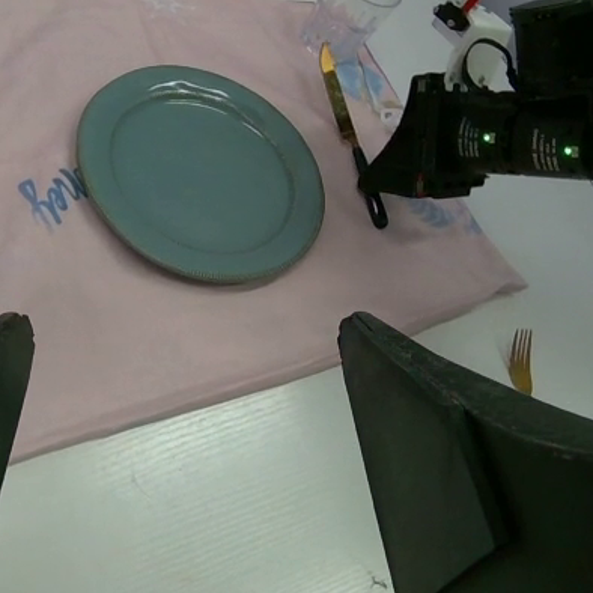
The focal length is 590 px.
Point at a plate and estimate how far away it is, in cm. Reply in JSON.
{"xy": [199, 175], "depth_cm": 49.9}
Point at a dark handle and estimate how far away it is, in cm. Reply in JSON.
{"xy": [374, 200], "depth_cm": 56.0}
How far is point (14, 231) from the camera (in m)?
0.419
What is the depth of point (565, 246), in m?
0.650
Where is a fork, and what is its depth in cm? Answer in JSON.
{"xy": [521, 375], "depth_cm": 53.0}
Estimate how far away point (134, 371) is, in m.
0.403
